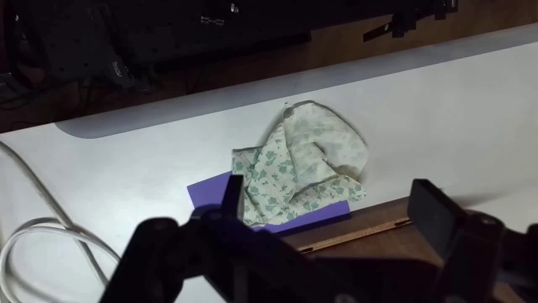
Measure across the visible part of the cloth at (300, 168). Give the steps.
Physical size ~ 17.2 cm
Edges: (284, 111), (312, 210)
Size in pixels = sqrt((312 - 284)**2 + (210 - 111)**2) = 103 px
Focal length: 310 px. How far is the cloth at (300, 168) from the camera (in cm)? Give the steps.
Depth = focal length * physical size / size in pixels = 310 * 17.2 / 103 = 51.8 cm
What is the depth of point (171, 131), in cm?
48.3
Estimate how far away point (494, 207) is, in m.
0.647
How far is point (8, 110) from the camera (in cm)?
105.5
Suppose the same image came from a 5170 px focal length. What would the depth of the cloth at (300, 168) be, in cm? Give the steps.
Depth = focal length * physical size / size in pixels = 5170 * 17.2 / 103 = 863.3 cm
